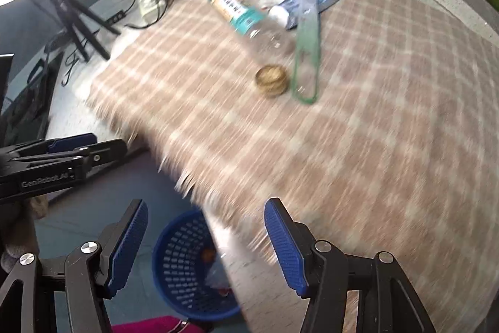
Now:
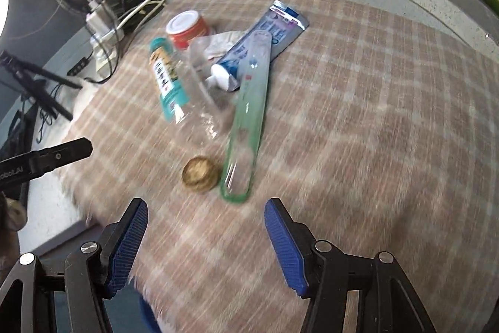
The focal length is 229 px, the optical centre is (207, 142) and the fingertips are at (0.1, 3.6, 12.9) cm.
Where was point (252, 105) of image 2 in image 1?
[309, 37]
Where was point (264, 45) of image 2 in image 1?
[313, 1]
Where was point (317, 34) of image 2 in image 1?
[351, 2]
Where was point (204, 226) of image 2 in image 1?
[277, 124]
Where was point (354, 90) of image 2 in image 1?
[385, 39]
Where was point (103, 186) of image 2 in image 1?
[155, 102]
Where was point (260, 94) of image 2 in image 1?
[314, 32]
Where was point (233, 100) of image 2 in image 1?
[291, 35]
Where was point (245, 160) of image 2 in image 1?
[309, 74]
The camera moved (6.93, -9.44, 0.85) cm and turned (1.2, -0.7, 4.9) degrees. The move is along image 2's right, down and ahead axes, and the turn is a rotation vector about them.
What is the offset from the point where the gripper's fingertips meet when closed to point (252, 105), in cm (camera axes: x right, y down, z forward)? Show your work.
In image 1: (309, 37)
Lens distortion: too large to triangulate
Depth by eye ≈ 22.8 cm
Right of the camera ≈ 4.6 cm
Down from the camera ≈ -3.8 cm
From the fingertips = (right, down, depth) - fingertips = (4.6, -3.8, 22.8) - (0.1, 3.6, 12.9) = (4.5, -7.4, 9.9) cm
Between the fingers? no
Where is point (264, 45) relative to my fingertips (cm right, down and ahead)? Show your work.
In image 1: (313, 1)
Lens distortion: too large to triangulate
Depth by eye ≈ 25.7 cm
Right of the camera ≈ 7.1 cm
Down from the camera ≈ -11.9 cm
From the fingertips = (right, down, depth) - fingertips = (7.1, -11.9, 25.7) - (0.1, 3.6, 12.9) = (7.0, -15.5, 12.8) cm
Between the fingers? no
